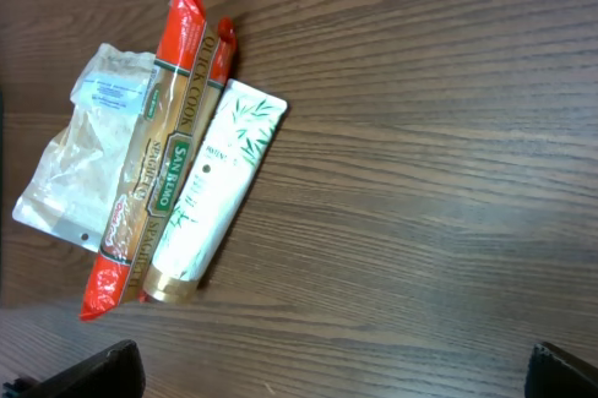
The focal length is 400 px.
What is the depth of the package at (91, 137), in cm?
43.9
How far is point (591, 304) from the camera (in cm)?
26.1
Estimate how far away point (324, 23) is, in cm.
34.1
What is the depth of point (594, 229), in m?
0.26
